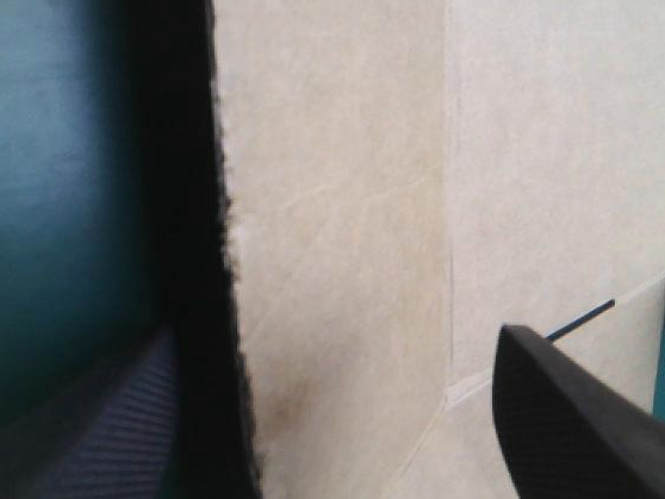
[request] Work out how far the box located at (x=353, y=195) is from the camera's viewpoint.
A) 144 mm
B) 301 mm
C) 208 mm
D) 434 mm
[reply] A)
[request] Which is closer to where the photo was taken from, the point at (x=493, y=262) or the point at (x=262, y=22)?
A) the point at (x=262, y=22)
B) the point at (x=493, y=262)
[reply] A)
[request] Estimate the distance from the camera to the point at (x=521, y=444).
A) 436 mm
B) 876 mm
C) 108 mm
D) 217 mm
[reply] C)
[request] Give the 3D distance separating the point at (x=579, y=239) and the box located at (x=353, y=195).
A) 144 mm
B) 88 mm
C) 54 mm
D) 33 mm
[reply] A)
[request] I need the actual distance from the point at (x=493, y=262) to the point at (x=497, y=301), not the on-screen one.
[reply] 16 mm
[request] Estimate the camera's range to the point at (x=579, y=239).
A) 166 mm
B) 249 mm
C) 373 mm
D) 111 mm
[reply] B)
[request] Estimate depth: the point at (x=215, y=108).
A) 107 mm
B) 74 mm
[reply] A)
